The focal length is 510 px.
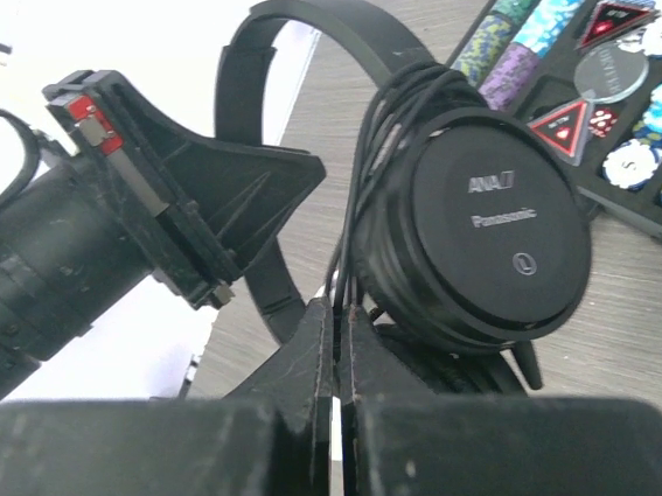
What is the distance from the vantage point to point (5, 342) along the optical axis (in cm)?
17.8

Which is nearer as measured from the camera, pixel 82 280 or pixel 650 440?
pixel 650 440

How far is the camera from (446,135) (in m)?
0.140

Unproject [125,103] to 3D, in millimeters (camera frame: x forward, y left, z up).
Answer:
(182, 73, 51)

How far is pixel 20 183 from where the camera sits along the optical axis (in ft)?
0.618

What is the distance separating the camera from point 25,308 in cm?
18.0

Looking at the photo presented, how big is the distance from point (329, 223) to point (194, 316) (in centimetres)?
32.3

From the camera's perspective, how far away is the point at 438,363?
0.143 meters

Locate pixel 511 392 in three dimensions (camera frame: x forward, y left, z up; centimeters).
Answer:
(14.3, -5.2, -4.2)

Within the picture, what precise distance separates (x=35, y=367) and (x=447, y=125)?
0.568 ft

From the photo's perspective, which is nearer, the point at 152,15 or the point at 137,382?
the point at 152,15

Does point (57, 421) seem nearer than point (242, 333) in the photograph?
Yes

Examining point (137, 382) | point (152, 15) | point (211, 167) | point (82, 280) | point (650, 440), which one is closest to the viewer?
point (650, 440)

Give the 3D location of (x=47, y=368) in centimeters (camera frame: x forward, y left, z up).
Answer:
(70.7, 39.3, -16.7)

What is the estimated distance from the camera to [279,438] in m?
0.041

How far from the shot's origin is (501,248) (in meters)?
0.133

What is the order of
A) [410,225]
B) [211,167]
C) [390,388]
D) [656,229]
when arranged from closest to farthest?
[390,388]
[410,225]
[211,167]
[656,229]

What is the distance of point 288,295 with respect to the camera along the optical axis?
0.259m

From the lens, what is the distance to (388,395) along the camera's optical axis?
0.267 ft

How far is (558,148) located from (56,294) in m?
0.422

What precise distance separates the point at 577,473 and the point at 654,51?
49.4 centimetres

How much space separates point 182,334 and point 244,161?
2.226 ft

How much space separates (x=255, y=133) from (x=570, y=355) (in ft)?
1.145
